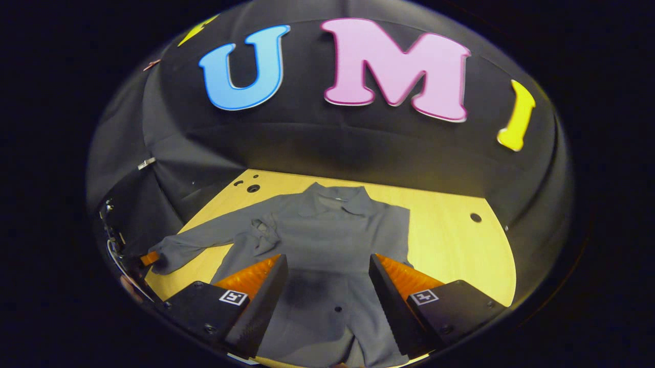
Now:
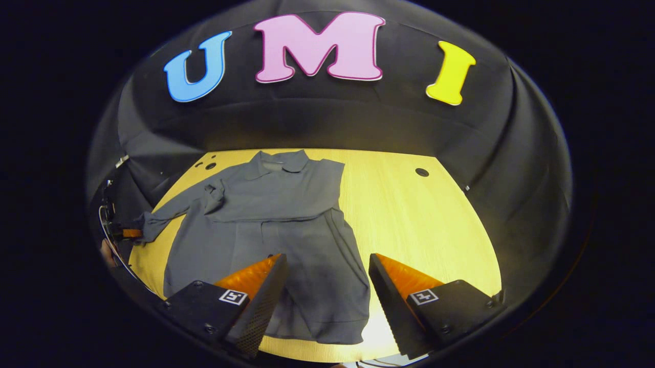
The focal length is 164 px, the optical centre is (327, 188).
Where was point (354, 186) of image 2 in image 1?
[419, 236]
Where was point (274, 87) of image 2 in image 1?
[344, 111]
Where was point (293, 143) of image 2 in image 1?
[350, 176]
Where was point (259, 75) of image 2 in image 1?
[329, 93]
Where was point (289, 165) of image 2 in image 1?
[351, 205]
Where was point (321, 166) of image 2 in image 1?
[390, 214]
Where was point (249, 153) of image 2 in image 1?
[301, 180]
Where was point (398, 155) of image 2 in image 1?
[454, 197]
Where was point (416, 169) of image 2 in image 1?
[471, 215]
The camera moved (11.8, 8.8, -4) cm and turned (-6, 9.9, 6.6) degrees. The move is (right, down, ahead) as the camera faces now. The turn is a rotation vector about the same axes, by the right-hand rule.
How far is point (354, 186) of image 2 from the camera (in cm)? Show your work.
In image 1: (419, 236)
Lens distortion: too large to triangulate
Depth by eye: about 48.0 cm
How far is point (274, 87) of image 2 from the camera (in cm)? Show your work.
In image 1: (344, 111)
Lens distortion: too large to triangulate
Depth by eye: about 38.4 cm
